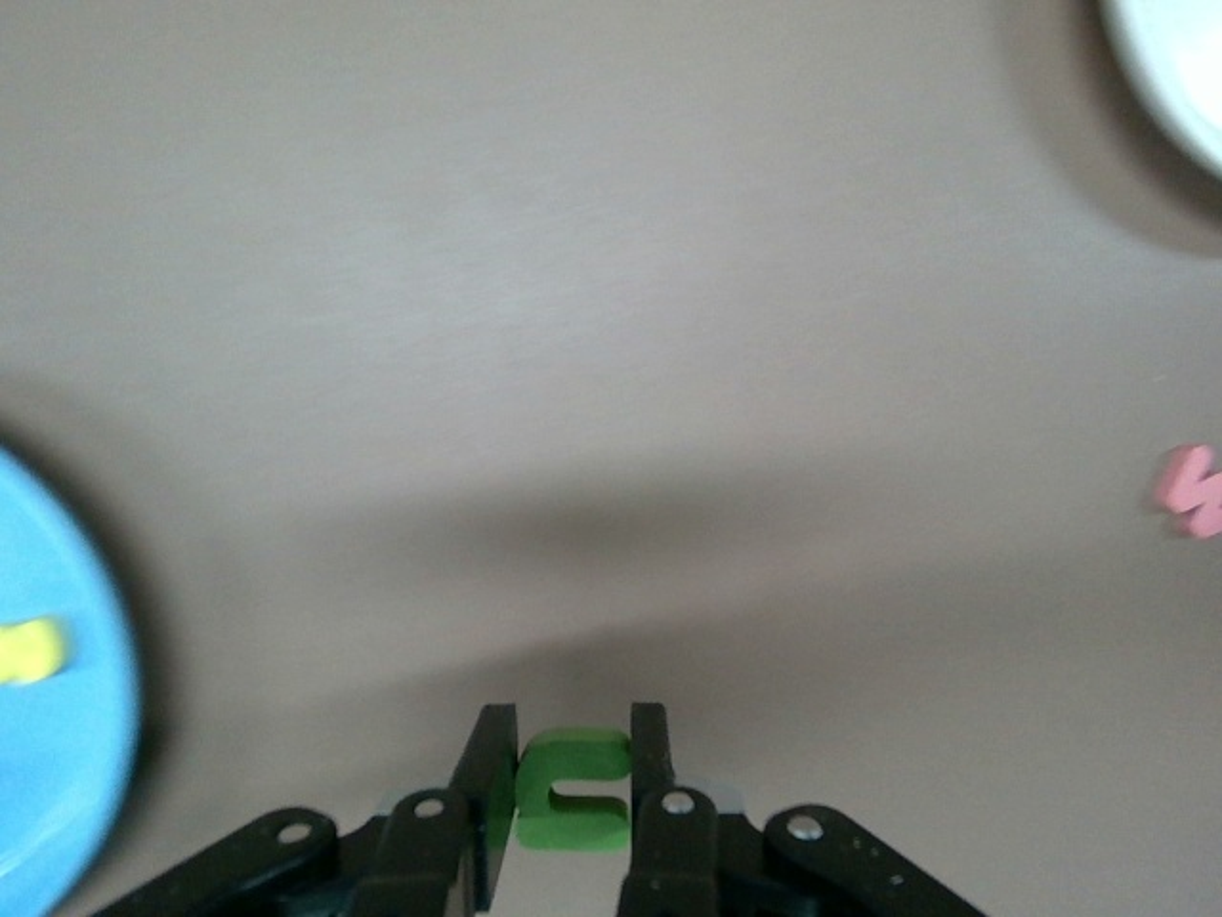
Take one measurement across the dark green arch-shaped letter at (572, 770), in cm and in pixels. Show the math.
True size ≈ 2.4 cm
Endpoints: (572, 728), (572, 849)
Size in the image = 849 - 728 = 121 px
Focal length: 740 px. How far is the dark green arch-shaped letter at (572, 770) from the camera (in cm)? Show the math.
Depth = focal length * true size / size in the image = 740 * 2.4 / 121 = 14.7 cm
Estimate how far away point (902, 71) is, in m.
0.251
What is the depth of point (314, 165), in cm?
23.5
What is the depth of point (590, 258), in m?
0.246
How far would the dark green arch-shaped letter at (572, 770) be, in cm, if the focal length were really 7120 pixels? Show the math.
Depth = focal length * true size / size in the image = 7120 * 2.4 / 121 = 141.2 cm
